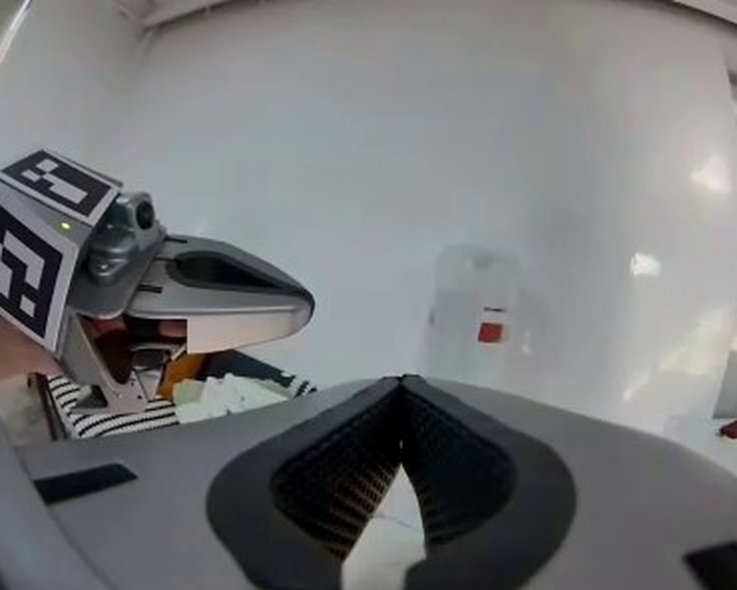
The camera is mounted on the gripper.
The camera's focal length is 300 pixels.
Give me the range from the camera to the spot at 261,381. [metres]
1.187 metres from the camera.
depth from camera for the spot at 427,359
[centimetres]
The camera is 88.8 centimetres from the spot at 427,359.
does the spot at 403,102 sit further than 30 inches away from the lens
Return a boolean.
True
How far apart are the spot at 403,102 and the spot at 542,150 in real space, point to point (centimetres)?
About 59.8 centimetres.
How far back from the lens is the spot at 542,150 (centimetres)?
Close to 90.4 centimetres.
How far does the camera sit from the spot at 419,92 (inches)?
That's 40.8 inches.
